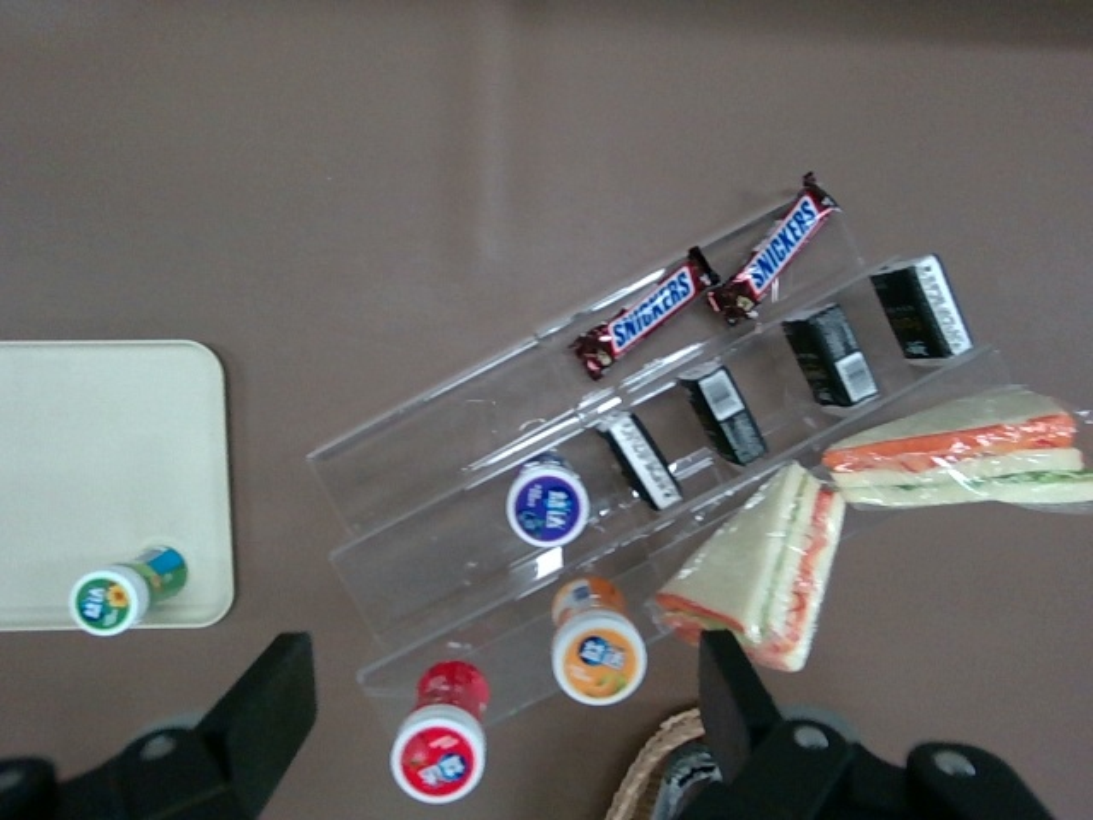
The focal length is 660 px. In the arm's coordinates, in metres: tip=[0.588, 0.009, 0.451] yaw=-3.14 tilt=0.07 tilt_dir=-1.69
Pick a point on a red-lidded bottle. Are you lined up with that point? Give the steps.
Red-lidded bottle: at (441, 750)
Spot straight below the gripper: (539, 459)
Error right in the image ~ -0.060 m
Error up in the image ~ -0.163 m
Image right, in the arm's axes = (cos(yaw), sin(yaw)) = (cos(-3.14), sin(-3.14)) = (-1.000, -0.002)
Image up, in the arm's axes = (-sin(yaw), cos(yaw)) = (0.002, -1.000)
Move = error right * image right + error up * image up = -0.060 * (-1.000, -0.002) + (-0.163) * (0.002, -1.000) = (0.060, 0.163) m
New position = tip + move = (0.588, 0.009) + (0.060, 0.163) = (0.648, 0.172) m
Distance to move = sqrt(0.060**2 + 0.163**2) = 0.174 m
Lined up (within 0.02 m)? 0.174 >= 0.02, so no
